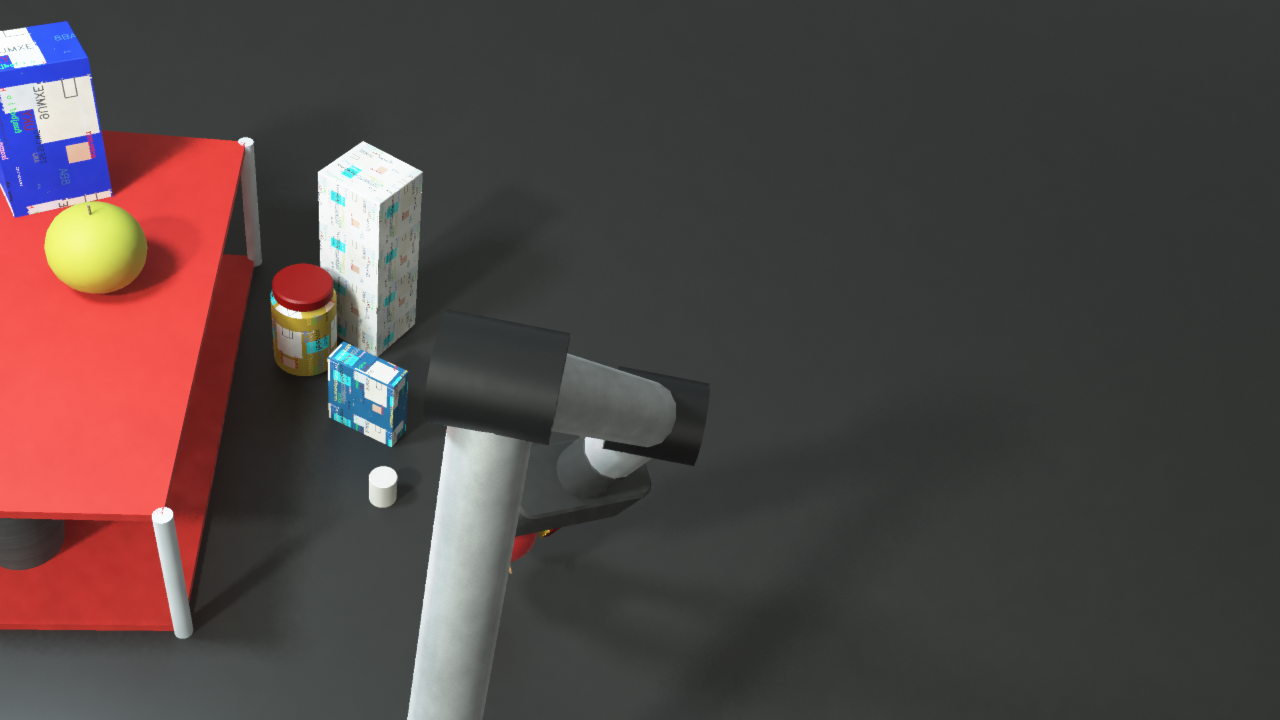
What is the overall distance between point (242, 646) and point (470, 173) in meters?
0.727

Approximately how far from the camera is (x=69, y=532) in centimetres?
109.2

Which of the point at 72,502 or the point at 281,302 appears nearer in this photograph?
the point at 72,502

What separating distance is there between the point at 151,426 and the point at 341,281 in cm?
31.9

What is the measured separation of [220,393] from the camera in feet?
4.045

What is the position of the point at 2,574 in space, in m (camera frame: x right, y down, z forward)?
(-0.559, 0.188, 1.052)

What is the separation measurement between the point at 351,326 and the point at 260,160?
34.5cm

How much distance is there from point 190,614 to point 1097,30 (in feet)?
6.056

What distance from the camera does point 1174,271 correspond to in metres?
1.685

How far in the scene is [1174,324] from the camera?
1600 mm

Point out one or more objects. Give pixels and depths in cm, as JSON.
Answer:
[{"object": "box", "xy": [371, 244], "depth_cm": 120.4}, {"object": "cylinder", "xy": [382, 486], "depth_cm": 115.7}]

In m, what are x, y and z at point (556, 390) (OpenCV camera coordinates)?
(-0.040, 0.015, 0.580)

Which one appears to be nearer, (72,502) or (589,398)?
(589,398)

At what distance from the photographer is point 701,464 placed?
1.288 m

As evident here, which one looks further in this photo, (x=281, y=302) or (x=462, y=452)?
(x=281, y=302)

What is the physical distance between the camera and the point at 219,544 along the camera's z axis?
1119 millimetres

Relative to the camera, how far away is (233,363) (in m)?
1.264

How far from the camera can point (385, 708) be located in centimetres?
103.5
